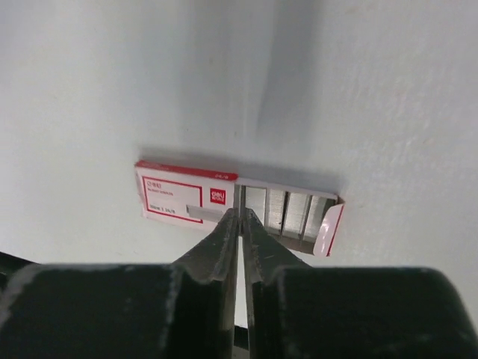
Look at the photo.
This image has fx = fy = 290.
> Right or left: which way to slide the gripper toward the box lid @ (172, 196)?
left
